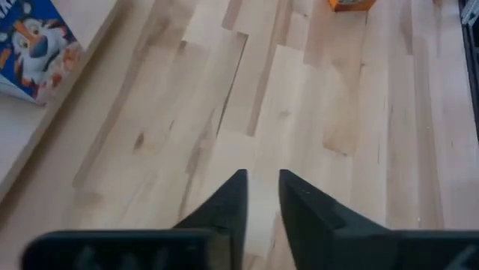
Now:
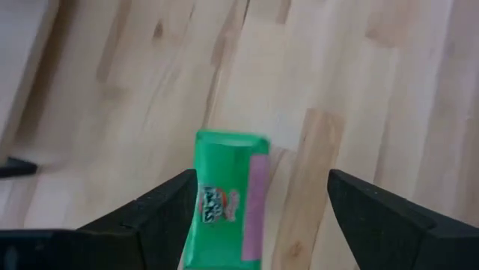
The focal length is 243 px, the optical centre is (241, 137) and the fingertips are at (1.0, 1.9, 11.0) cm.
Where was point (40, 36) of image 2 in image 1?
[28, 147]
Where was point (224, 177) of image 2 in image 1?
out of view
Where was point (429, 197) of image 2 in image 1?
out of view
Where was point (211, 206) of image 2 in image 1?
out of view
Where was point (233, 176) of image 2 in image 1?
out of view
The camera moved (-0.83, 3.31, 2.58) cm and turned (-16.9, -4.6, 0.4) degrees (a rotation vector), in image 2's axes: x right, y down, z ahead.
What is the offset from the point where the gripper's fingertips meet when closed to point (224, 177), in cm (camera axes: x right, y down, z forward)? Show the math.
Match in image 1: out of view, so can't triangulate
Estimated depth ≈ 12.6 cm
Right of the camera = (x - centre x) × depth / focal length = (224 - 241) × 12.6 / 243 = -0.9 cm
Down from the camera = (y - centre y) × depth / focal length = (177 - 137) × 12.6 / 243 = 2.1 cm
Offset = (right, down, depth) - fingertips = (-0.9, 2.1, 12.6) - (1.0, 1.9, 11.0) = (-1.9, 0.2, 1.6) cm
Between the fingers? maybe
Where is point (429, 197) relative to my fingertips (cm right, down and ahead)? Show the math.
Match in image 1: out of view, so can't triangulate
Estimated depth ≈ 25.8 cm
Right of the camera ≈ 20.2 cm
Down from the camera ≈ 6.5 cm
Offset = (right, down, depth) - fingertips = (20.2, 6.5, 25.8) - (1.0, 1.9, 11.0) = (19.2, 4.6, 14.8) cm
Between the fingers? no
